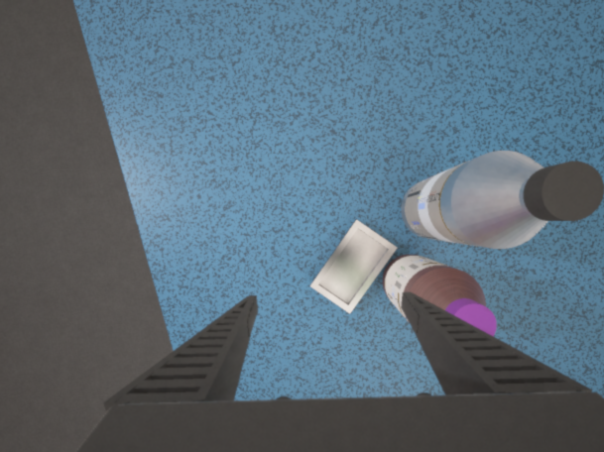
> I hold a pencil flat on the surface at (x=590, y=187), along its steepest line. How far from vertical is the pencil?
roughly 90 degrees
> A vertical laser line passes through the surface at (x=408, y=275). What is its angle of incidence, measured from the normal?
roughly 90 degrees
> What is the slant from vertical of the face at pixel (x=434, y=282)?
roughly 35 degrees
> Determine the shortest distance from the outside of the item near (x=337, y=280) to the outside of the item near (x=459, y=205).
roughly 26 millimetres
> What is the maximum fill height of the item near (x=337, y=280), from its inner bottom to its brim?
roughly 8 millimetres
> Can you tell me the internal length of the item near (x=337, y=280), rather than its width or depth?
roughly 80 millimetres
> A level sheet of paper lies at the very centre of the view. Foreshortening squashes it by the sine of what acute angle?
roughly 85 degrees
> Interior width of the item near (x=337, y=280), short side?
roughly 42 millimetres
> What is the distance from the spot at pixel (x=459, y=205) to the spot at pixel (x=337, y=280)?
roughly 168 millimetres
